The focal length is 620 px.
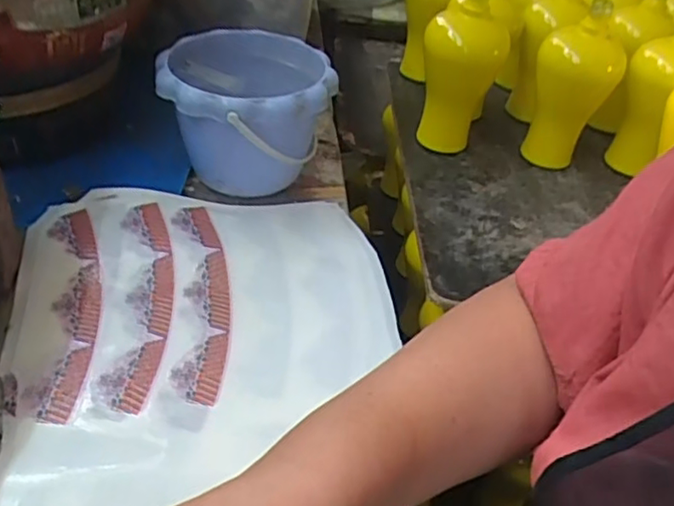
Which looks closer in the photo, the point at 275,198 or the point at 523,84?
the point at 275,198

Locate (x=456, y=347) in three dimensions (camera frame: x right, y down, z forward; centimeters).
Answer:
(6.0, 4.8, 31.3)

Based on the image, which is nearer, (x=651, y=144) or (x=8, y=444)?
(x=8, y=444)

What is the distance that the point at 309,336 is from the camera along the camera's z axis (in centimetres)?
46.2

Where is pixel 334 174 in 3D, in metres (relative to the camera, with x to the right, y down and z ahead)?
(-0.003, -0.081, 0.644)

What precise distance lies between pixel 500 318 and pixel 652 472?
12.8 centimetres

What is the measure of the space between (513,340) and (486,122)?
0.74 metres

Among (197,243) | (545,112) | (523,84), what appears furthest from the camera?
(523,84)

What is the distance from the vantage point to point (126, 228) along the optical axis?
0.52 meters

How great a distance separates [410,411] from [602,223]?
0.445ft

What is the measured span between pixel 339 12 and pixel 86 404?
227.5 cm

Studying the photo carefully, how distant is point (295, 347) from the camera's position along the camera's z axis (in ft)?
1.49

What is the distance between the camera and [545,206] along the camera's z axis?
79.1cm

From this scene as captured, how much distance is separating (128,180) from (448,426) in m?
0.43

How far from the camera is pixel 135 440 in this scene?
378 mm

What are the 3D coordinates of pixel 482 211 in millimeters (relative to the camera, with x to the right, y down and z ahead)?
(177, -50, 758)

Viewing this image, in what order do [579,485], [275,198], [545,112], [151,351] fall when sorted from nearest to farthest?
1. [579,485]
2. [151,351]
3. [275,198]
4. [545,112]

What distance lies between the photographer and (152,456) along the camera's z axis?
371 mm

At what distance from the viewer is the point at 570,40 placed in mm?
788

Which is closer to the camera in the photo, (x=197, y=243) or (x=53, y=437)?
(x=53, y=437)

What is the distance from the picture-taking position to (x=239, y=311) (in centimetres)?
47.6

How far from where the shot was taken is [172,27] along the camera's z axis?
2.458 ft

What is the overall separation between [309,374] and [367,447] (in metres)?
0.19
